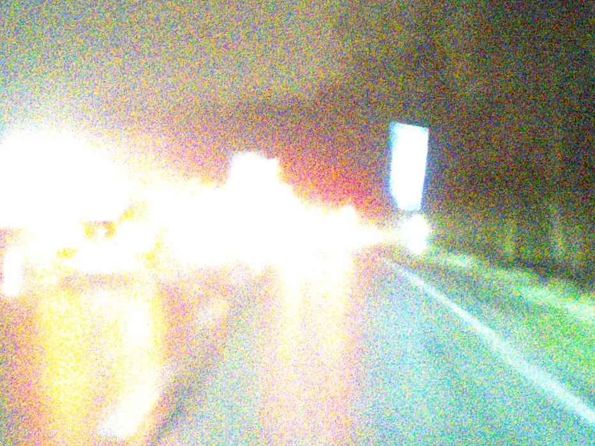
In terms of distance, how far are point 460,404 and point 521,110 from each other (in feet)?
98.2

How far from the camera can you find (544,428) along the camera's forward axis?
268 inches

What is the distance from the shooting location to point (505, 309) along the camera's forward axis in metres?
14.0

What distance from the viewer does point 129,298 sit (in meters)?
16.5

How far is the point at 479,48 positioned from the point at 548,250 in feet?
26.3

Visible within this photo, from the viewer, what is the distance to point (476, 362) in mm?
9523

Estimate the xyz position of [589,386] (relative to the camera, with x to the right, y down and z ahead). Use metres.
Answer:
(2.32, 1.24, 8.10)

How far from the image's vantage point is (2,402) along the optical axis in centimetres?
756

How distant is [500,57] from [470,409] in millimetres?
29945

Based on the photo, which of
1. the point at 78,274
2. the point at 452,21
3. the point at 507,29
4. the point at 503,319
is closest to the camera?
the point at 503,319

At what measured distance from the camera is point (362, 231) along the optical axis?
32.9 metres

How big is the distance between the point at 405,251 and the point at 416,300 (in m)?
1.57

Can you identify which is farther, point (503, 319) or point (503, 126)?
point (503, 126)

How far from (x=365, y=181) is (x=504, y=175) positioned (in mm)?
4426

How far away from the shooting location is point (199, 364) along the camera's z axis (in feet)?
30.5

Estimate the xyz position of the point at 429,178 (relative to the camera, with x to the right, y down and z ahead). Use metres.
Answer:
(4.23, -1.34, 32.77)

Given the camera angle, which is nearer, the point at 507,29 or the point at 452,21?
the point at 452,21

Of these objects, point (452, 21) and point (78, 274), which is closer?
point (78, 274)

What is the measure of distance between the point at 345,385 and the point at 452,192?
25.1 m

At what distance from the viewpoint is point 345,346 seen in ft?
34.1

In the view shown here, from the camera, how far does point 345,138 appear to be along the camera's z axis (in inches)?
1299

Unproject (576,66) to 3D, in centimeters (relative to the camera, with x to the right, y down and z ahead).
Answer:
(754, -403, 2736)

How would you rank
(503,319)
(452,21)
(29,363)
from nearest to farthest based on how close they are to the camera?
(29,363), (503,319), (452,21)
